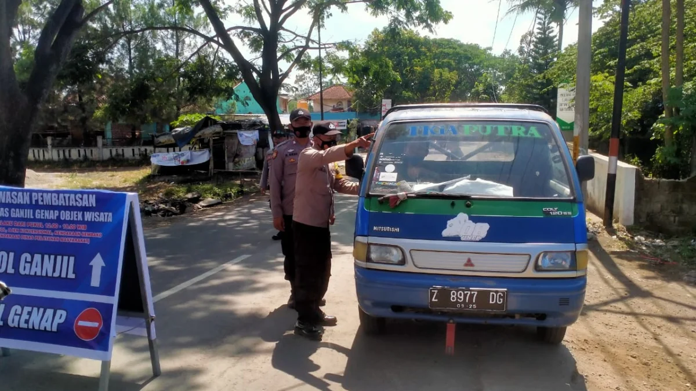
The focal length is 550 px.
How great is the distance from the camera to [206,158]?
19469mm

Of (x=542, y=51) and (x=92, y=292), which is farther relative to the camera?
(x=542, y=51)

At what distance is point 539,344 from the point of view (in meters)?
4.54

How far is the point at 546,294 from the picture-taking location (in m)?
3.79

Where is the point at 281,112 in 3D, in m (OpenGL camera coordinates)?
(-6.83, 8.52, -56.44)

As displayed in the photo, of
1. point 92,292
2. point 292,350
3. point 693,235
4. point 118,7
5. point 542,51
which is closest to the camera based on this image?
point 92,292

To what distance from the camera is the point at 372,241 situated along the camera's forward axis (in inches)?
159

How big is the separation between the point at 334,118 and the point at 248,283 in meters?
50.6

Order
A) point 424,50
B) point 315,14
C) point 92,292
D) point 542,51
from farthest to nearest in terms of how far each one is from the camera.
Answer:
point 424,50 → point 542,51 → point 315,14 → point 92,292

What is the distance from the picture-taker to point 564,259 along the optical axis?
3.82 meters

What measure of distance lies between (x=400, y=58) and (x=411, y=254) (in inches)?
1758

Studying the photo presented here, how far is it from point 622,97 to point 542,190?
572 cm

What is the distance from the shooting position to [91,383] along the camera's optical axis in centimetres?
386

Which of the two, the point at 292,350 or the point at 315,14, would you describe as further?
the point at 315,14

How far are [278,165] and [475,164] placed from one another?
6.12ft

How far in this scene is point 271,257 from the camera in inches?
301

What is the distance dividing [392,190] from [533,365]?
1.69 m

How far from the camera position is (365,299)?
407 cm

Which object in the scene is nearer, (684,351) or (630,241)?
(684,351)

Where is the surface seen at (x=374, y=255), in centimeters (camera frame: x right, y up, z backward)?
(19, -44, -404)

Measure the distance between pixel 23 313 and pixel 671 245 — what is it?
813 cm

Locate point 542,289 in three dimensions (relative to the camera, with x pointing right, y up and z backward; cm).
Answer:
(133, -64, -379)

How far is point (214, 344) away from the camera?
14.9 ft
